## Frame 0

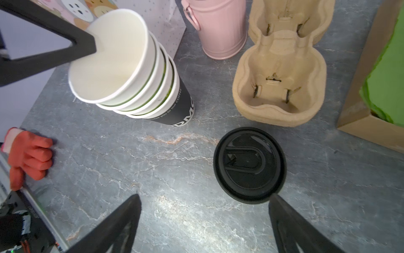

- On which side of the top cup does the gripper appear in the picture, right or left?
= right
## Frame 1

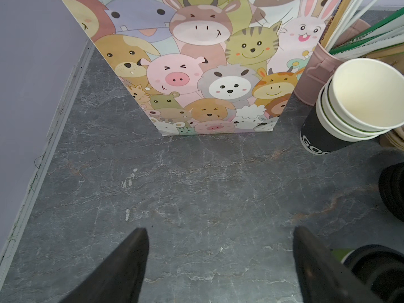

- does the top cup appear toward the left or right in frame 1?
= right
